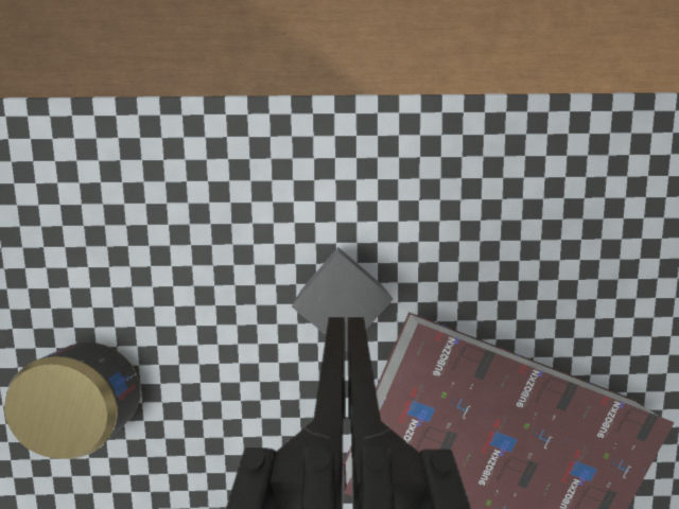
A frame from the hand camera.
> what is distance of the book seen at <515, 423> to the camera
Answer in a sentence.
In camera coordinates, the book seen at <515, 423> has a depth of 0.223 m.
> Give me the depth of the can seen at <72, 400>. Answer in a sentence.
Seen from the camera, the can seen at <72, 400> lies at a depth of 0.209 m.
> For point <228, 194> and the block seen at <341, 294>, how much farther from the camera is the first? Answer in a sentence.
Subtracting the depth of the block seen at <341, 294> from that of point <228, 194> gives 0.041 m.
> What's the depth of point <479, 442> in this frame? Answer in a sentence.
Point <479, 442> lies at roughly 0.224 m from the camera.
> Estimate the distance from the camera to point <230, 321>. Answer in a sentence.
Point <230, 321> lies at roughly 0.241 m from the camera.
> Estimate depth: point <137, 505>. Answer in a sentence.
The distance between the lens and point <137, 505> is 0.257 m.
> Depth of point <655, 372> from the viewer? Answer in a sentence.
The camera depth at point <655, 372> is 0.251 m.
